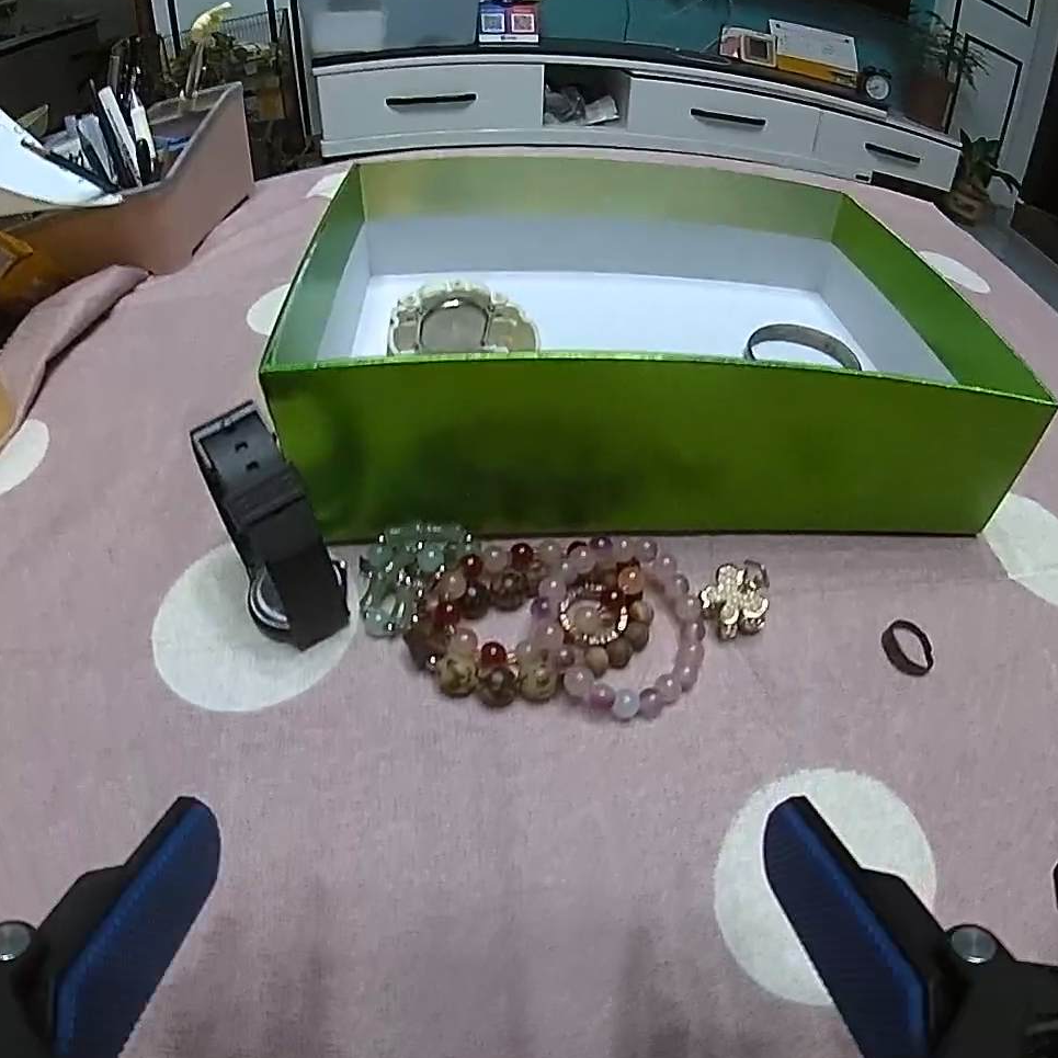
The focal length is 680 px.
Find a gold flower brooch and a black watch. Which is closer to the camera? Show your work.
Gold flower brooch: pixel (735, 595), depth ≈ 20.2 cm
Black watch: pixel (269, 527), depth ≈ 17.0 cm
Compare the depths: 17.0 < 20.2
Answer: black watch
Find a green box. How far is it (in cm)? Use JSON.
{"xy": [643, 453], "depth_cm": 19.9}
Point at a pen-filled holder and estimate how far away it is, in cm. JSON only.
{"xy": [159, 189], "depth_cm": 32.6}
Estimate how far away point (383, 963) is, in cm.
15.0
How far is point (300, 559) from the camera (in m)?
0.178
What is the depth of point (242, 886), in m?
0.160
